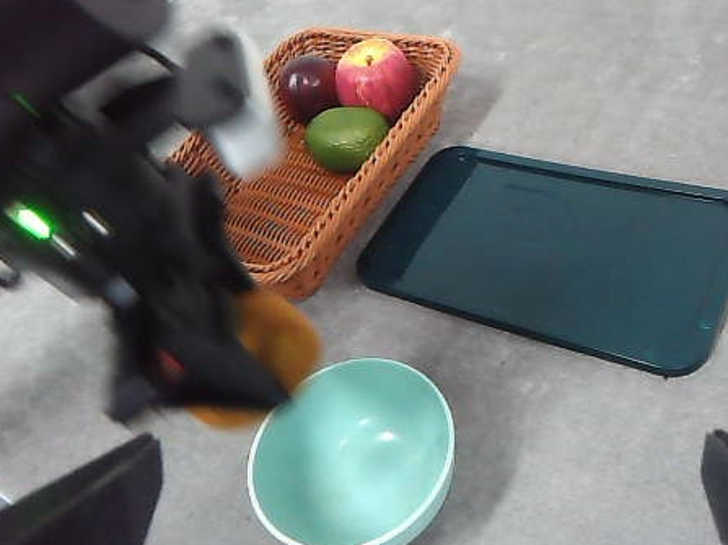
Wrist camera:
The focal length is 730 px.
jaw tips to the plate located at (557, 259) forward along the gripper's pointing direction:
399 millimeters.
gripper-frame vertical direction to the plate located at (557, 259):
Down.
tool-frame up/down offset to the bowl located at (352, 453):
198 millimeters down.
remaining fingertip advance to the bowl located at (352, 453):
288 millimeters.
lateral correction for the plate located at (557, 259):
Right.
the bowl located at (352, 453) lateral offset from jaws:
50 millimeters left.
